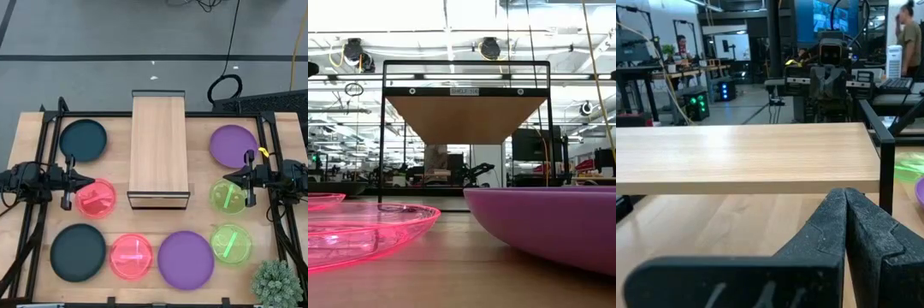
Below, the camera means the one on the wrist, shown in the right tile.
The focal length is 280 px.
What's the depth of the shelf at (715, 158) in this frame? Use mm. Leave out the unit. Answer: 286
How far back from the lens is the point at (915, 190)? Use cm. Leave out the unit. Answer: 42
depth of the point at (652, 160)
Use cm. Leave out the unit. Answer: 30
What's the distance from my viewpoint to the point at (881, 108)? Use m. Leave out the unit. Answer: 0.98
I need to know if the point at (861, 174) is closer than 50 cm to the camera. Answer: Yes.
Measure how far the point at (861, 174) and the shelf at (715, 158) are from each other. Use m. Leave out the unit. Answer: 0.14
